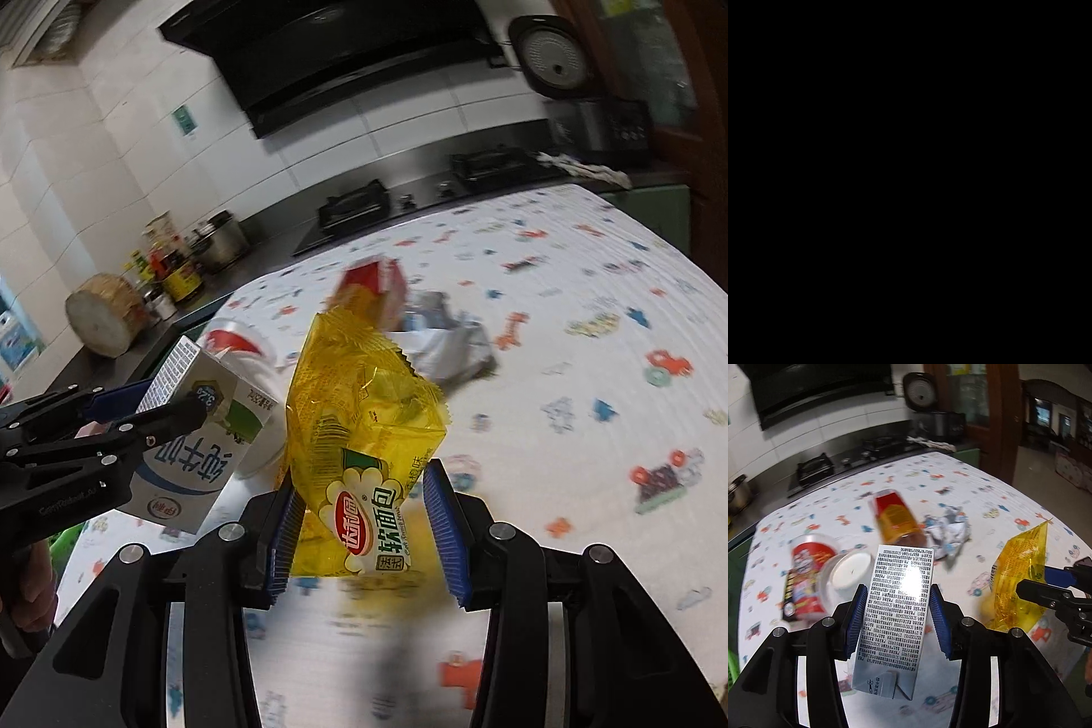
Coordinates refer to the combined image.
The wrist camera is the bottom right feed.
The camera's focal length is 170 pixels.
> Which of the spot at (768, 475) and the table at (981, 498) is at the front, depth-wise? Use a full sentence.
From the camera's viewpoint, the closer of the spot at (768, 475) and the table at (981, 498) is the table at (981, 498).
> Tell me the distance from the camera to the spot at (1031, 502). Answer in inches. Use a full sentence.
From the lens, the spot at (1031, 502) is about 14.9 in away.
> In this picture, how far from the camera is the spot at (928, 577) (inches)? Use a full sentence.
The estimated depth of the spot at (928, 577) from the camera is 4.3 in.
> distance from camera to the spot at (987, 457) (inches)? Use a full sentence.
From the viewpoint of this photo, the spot at (987, 457) is 36.6 in away.
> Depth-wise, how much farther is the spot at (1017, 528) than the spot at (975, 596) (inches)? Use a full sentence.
Along the optical axis, the spot at (1017, 528) is offset behind the spot at (975, 596) by 3.3 in.
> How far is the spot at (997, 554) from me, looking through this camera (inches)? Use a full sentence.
The spot at (997, 554) lies at roughly 11.0 in from the camera.
